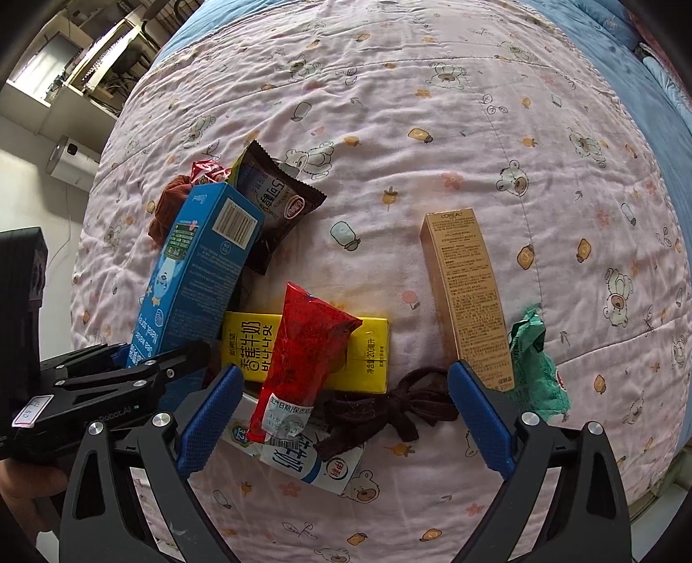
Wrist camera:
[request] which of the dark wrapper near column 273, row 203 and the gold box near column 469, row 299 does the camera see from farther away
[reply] The dark wrapper
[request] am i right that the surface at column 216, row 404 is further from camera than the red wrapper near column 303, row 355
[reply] No
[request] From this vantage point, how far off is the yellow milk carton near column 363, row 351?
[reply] Around 15.9cm
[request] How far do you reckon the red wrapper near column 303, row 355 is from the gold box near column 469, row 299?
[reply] Around 10.6cm
